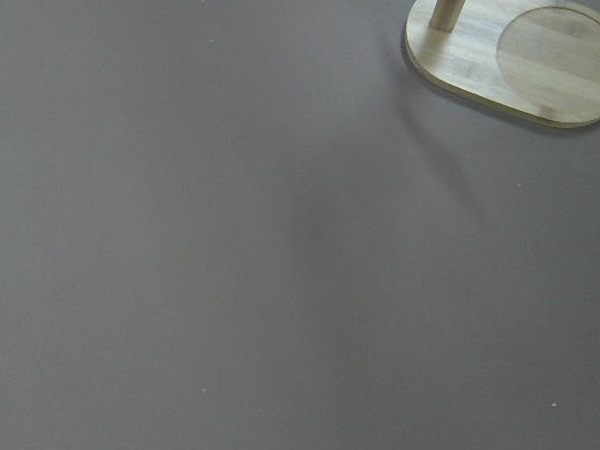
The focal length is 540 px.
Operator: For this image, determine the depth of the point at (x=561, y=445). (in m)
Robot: About 0.427 m.
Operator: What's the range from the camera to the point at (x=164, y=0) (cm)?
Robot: About 55.6 cm.
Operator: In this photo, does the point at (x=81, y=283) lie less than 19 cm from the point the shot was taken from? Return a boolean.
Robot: False
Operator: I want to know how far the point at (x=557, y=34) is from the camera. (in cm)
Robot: About 53.4 cm.
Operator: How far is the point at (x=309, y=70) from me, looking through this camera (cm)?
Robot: About 53.0 cm.
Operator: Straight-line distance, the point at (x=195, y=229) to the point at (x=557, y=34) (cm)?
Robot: About 39.7 cm.
